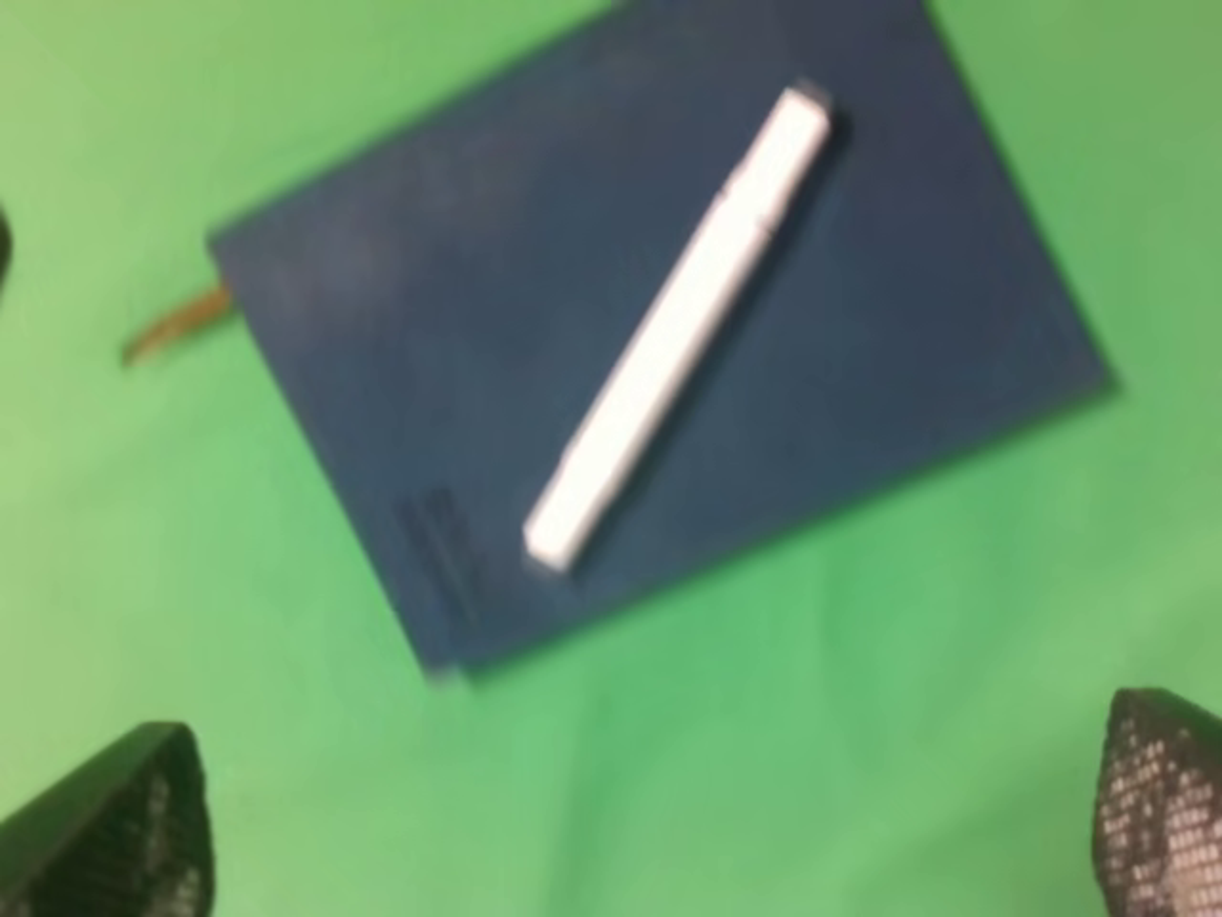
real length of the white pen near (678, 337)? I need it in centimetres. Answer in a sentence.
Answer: Measured end to end, the white pen near (678, 337) is approximately 15 centimeters.
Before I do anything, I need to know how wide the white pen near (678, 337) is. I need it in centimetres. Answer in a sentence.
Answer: Side to side, the width of the white pen near (678, 337) is about 2 centimeters.
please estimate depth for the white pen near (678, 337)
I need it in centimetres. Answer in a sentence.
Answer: In camera coordinates, the white pen near (678, 337) has a depth of 32 centimeters.
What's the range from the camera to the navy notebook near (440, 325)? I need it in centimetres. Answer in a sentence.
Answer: The navy notebook near (440, 325) has a depth from the camera of 34 centimeters.
